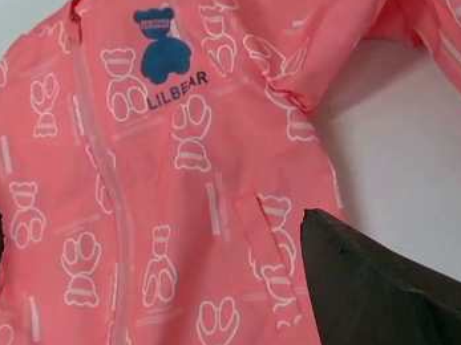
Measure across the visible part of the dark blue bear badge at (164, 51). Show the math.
Actual span ≈ 6.3 cm
Opposite edges: (158, 8), (168, 79)
Span in pixels = √((168 − 158)² + (79 − 8)²) = 72 px
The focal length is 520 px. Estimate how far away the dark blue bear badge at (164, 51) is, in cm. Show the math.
Distance from the camera = focal length × actual span / span in pixels = 520 × 6.3 / 72 = 45.5 cm
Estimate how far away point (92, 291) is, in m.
0.46
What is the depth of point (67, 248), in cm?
48.9
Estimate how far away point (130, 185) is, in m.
0.46
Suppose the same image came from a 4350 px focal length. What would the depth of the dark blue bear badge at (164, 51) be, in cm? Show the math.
Distance from the camera = focal length × actual span / span in pixels = 4350 × 6.3 / 72 = 380.6 cm
